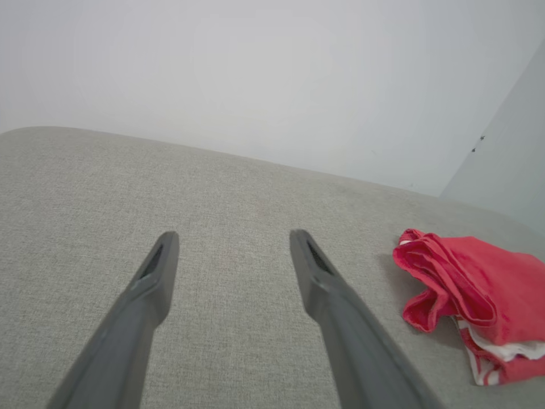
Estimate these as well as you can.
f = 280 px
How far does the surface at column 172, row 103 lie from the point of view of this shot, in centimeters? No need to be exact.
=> About 60cm
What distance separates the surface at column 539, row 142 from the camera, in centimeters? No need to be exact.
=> About 82cm
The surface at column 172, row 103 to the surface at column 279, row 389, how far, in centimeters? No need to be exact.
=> About 59cm
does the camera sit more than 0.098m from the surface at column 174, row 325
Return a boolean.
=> True
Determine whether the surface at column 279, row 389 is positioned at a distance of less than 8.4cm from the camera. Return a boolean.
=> False
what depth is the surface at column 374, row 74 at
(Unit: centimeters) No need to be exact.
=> About 65cm
